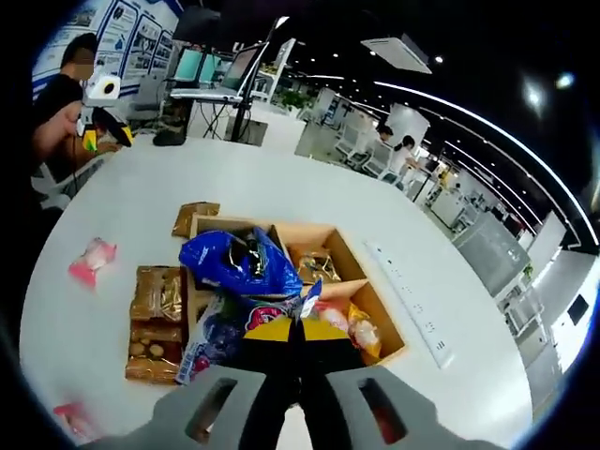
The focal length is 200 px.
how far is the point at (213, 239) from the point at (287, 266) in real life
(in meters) 0.067 m
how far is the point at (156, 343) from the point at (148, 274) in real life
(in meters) 0.078 m
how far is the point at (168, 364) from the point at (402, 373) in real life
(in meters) 0.260 m
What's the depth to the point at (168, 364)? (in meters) 0.106 m
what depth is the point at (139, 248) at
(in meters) 0.184 m
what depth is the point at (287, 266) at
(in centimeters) 16.7 cm
